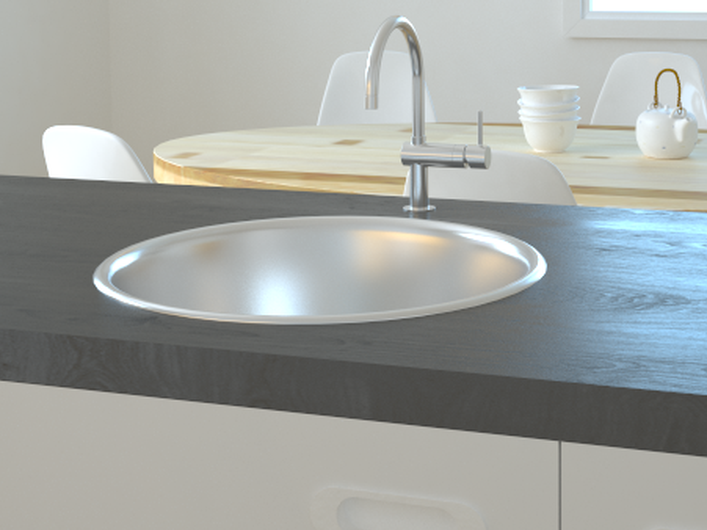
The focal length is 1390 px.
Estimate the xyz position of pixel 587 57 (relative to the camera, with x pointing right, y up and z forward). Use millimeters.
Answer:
(833, 735, 4875)

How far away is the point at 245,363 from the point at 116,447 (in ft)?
0.43

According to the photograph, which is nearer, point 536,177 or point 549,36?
point 536,177

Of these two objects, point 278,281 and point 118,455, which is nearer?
point 118,455

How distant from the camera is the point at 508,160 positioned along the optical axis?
2248 mm

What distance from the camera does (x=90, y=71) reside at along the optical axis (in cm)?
548

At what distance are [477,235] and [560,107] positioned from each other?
6.46ft

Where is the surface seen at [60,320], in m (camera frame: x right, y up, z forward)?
(-0.23, -0.04, 1.11)

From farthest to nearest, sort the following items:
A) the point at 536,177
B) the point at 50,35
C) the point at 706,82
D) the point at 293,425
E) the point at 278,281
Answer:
the point at 50,35, the point at 706,82, the point at 536,177, the point at 278,281, the point at 293,425

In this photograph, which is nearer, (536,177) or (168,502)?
(168,502)

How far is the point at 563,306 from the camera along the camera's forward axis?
1115mm

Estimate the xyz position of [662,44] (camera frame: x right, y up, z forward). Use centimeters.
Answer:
(108, 76, 476)

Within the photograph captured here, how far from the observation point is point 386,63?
14.2 ft

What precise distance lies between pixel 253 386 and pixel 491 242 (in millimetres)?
415

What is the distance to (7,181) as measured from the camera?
1.75 m

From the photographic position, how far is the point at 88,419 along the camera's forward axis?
42.5 inches

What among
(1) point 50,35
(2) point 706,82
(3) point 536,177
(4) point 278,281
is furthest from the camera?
(1) point 50,35

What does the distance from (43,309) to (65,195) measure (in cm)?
52

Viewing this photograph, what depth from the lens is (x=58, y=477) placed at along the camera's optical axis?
3.62 feet

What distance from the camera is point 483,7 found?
4977 mm

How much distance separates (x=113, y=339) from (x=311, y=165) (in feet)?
7.19

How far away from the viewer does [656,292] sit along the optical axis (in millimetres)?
1151

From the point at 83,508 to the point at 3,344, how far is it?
0.14 m
